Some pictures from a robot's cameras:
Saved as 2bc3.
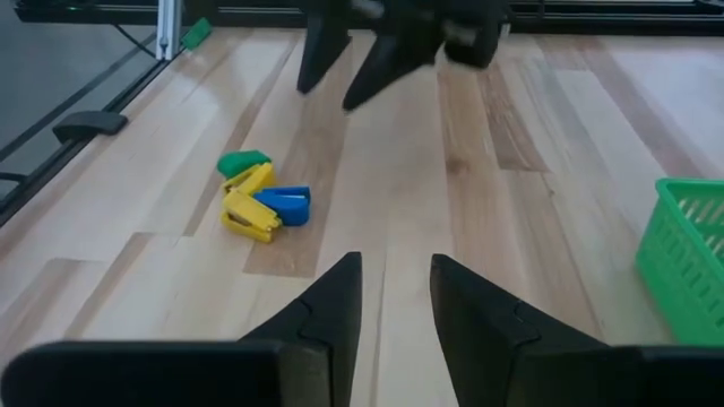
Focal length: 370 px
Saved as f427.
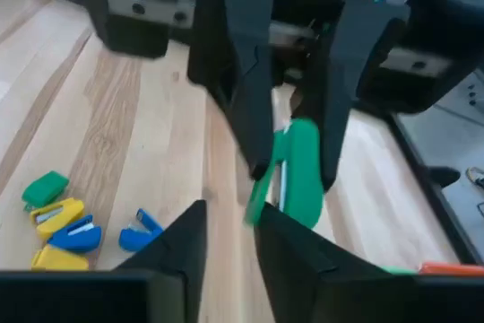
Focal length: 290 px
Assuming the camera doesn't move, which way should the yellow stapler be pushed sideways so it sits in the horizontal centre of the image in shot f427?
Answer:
Right
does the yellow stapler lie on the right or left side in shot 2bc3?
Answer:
Left
